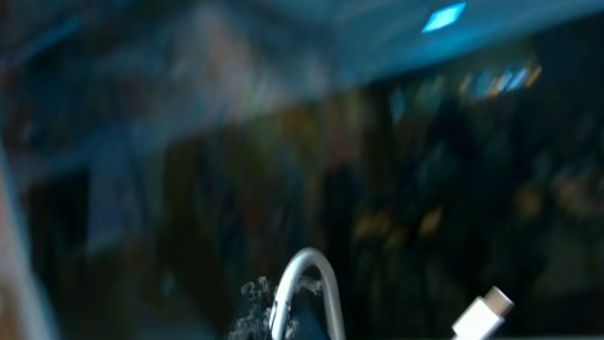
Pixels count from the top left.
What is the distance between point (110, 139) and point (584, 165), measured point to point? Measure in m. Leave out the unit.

0.84

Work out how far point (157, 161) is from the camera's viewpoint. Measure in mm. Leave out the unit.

815

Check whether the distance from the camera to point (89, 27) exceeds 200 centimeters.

No

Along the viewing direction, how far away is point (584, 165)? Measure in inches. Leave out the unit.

24

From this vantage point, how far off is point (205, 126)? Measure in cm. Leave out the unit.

78

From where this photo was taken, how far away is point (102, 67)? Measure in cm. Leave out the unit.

82

